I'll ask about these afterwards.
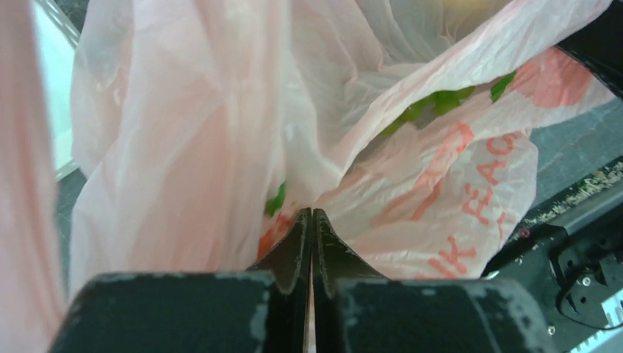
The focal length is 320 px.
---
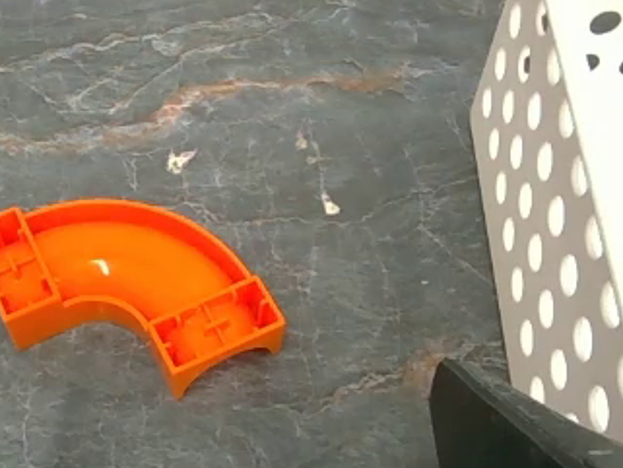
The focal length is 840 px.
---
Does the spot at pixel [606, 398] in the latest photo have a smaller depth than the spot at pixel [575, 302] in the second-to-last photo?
Yep.

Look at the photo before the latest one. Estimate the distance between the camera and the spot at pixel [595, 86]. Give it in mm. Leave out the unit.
159

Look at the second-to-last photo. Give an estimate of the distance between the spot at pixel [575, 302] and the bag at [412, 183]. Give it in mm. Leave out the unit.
247

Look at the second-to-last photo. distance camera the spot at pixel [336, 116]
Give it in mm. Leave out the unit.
178

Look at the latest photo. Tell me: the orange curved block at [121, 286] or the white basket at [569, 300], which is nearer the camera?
white basket

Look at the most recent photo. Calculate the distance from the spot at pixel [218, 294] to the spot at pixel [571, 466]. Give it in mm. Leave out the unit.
126

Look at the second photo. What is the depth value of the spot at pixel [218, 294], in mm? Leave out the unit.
214

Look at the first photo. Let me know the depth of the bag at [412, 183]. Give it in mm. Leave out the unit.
171

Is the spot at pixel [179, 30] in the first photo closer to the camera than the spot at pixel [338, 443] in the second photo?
Yep.

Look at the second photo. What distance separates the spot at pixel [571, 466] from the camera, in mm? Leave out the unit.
101

